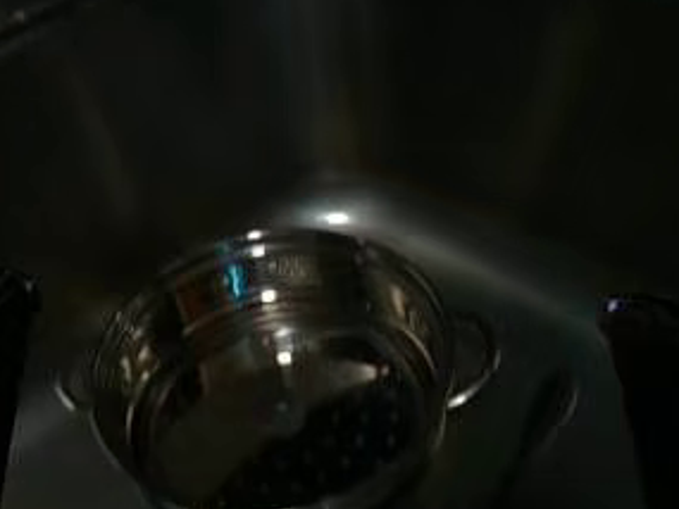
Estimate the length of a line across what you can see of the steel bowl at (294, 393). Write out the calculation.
Actual size ≈ 16.0 cm
Edge pixels: (154, 278), (408, 487)
Apparent size = √((408 - 154)² + (487 - 278)²) = 329 px
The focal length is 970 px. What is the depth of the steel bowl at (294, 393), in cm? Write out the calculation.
Depth = focal length · actual size / apparent size = 970 · 16.0 / 329 = 47.2 cm
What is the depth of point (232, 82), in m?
0.48
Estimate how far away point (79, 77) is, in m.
0.43
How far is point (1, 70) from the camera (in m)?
0.41
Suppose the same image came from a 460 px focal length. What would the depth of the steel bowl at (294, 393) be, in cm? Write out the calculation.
Depth = focal length · actual size / apparent size = 460 · 16.0 / 329 = 22.4 cm
